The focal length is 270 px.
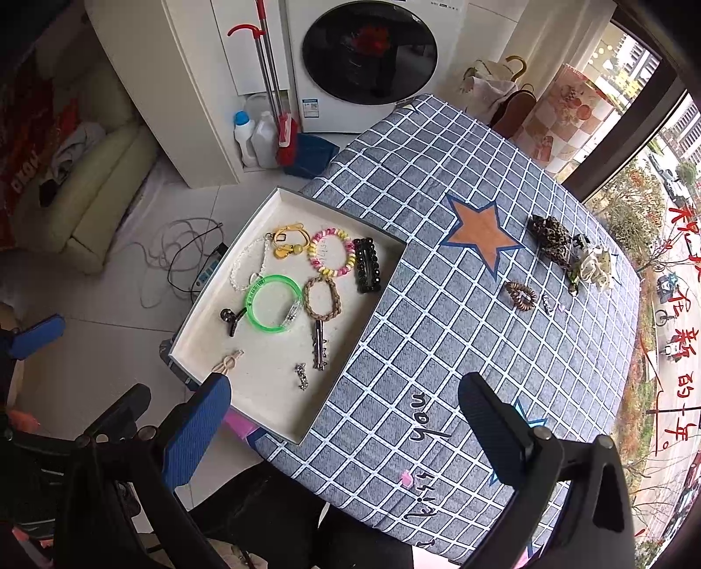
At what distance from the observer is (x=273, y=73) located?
657mm

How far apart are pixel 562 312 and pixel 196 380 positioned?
0.589 m

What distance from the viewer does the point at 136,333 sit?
0.902 metres

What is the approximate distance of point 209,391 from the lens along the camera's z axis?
92mm

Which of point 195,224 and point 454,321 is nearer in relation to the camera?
point 454,321

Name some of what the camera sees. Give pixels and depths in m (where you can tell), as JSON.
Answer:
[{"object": "brown coil hair tie", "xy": [520, 296]}, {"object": "orange star", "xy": [480, 232], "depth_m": 0.397}, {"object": "black hair clip", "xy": [366, 265], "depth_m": 0.369}, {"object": "braided bracelet", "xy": [322, 298]}, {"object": "green bangle", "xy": [273, 303]}, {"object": "leopard scrunchie", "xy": [550, 239], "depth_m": 0.365}]

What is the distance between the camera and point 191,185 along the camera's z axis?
1060 mm

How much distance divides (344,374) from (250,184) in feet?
3.456

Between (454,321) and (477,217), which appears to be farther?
(477,217)

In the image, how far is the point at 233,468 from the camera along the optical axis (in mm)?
786

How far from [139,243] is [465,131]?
1367 mm

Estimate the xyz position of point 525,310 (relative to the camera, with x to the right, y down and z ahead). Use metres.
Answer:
(0.291, 0.019, 0.359)

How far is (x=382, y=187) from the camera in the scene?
1.368 ft

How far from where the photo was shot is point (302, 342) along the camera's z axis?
0.344 meters

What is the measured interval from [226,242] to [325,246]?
789mm

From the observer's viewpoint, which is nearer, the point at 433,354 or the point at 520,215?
the point at 433,354

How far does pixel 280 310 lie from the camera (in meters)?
0.355

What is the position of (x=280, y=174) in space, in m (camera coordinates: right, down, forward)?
(-0.285, -0.563, 1.105)
